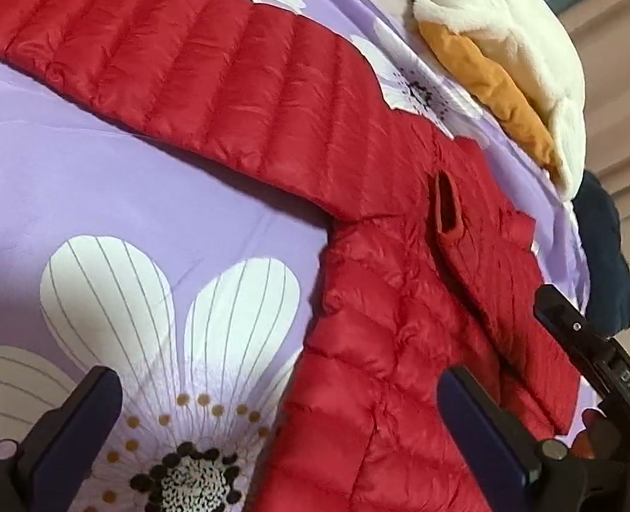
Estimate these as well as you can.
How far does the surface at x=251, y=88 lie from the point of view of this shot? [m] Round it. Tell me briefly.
Roughly 0.21 m from the viewpoint.
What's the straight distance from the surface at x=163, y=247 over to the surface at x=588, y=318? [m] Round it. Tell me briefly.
About 0.75 m, straight-line.
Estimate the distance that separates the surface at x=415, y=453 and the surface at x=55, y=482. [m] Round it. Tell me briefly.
They're about 0.20 m apart.
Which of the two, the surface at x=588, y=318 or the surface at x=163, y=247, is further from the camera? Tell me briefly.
The surface at x=588, y=318 is the more distant one.
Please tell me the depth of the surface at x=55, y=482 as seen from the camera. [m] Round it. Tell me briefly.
Estimated at 0.06 m.
